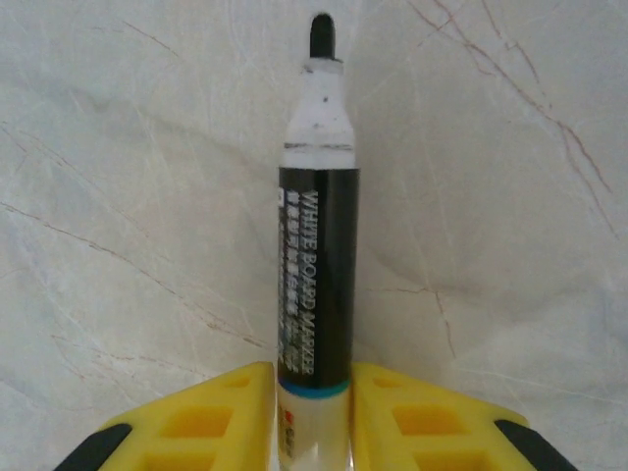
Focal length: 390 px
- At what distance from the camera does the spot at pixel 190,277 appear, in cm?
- roughly 9.4 cm
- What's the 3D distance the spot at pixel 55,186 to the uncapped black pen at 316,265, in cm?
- roughly 7.2 cm
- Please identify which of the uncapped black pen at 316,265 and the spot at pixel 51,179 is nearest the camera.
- the uncapped black pen at 316,265
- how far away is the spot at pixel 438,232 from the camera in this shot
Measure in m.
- roughly 0.082 m
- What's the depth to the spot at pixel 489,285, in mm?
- roughly 82 mm
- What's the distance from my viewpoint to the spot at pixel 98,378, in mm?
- roughly 105 mm
